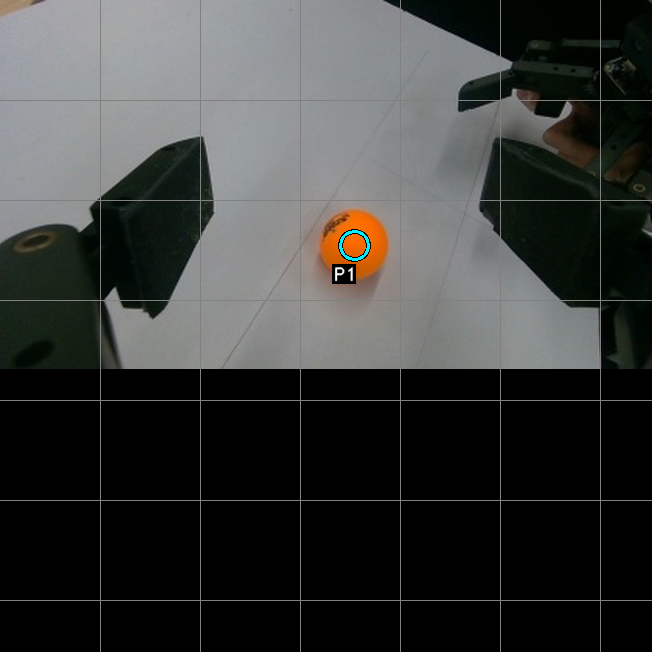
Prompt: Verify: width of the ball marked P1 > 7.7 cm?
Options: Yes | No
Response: No

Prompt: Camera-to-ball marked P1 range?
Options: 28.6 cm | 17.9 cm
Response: 17.9 cm

